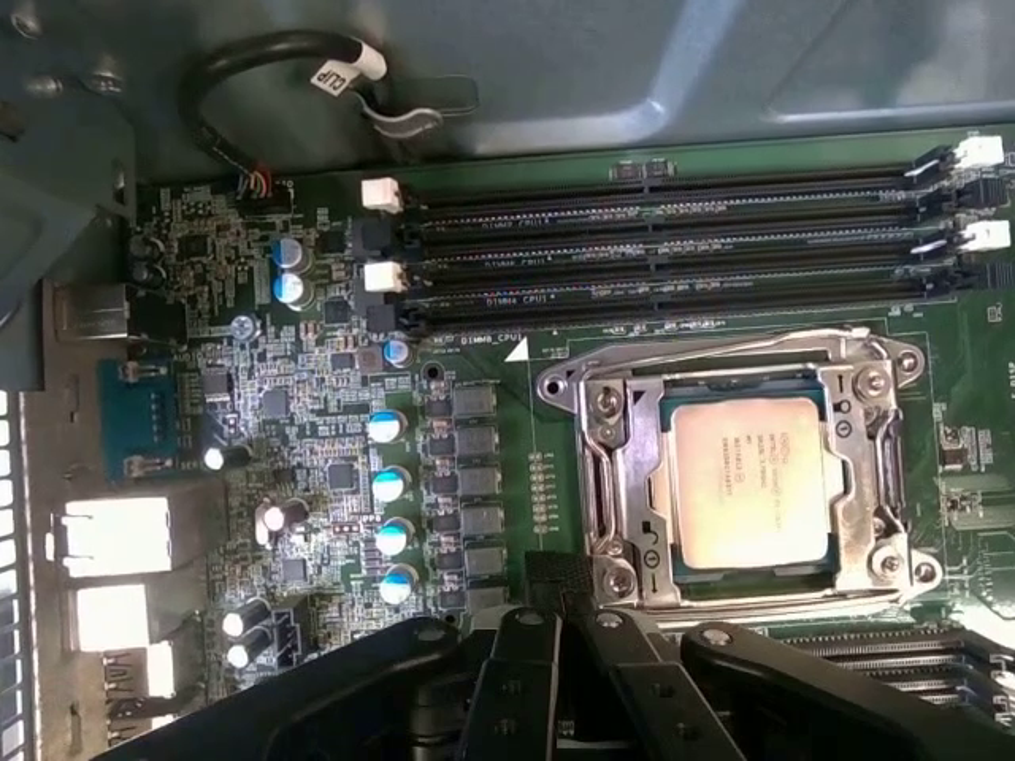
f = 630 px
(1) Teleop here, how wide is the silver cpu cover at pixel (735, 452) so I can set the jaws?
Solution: 82mm
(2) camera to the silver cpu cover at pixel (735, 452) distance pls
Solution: 157mm
